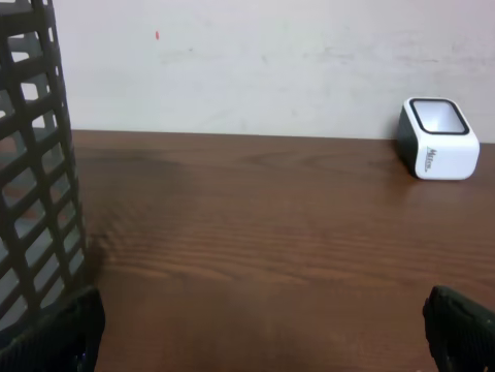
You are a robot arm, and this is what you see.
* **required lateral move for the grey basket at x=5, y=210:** left
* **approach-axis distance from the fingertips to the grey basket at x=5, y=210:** 8.5 cm
